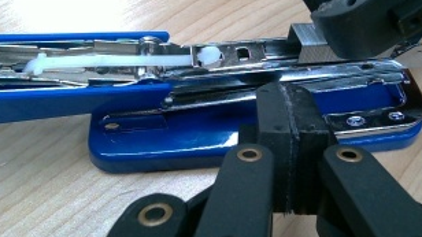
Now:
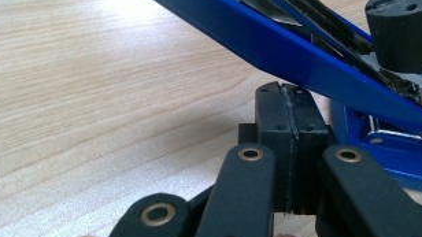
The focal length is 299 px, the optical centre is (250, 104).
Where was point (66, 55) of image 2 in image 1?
out of view
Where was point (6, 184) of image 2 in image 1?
out of view
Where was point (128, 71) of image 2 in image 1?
out of view
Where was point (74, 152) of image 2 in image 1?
out of view
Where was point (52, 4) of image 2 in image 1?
out of view
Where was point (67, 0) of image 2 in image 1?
out of view
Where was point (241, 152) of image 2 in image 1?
on the gripper
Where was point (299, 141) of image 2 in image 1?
on the gripper
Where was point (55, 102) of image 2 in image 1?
out of view
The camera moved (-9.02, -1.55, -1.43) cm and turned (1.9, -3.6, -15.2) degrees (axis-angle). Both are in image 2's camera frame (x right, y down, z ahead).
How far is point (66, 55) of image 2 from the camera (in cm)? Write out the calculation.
Same point in image 1: out of view, so can't triangulate
Depth ≈ 12.8 cm
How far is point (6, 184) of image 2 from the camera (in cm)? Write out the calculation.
Same point in image 1: out of view, so can't triangulate
Depth ≈ 9.6 cm
